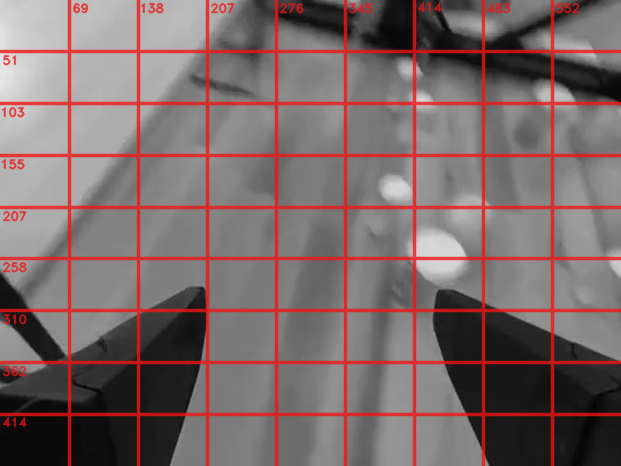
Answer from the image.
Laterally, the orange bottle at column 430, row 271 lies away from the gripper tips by 9.5 cm right.
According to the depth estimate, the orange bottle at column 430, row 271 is 31.9 cm from the camera.
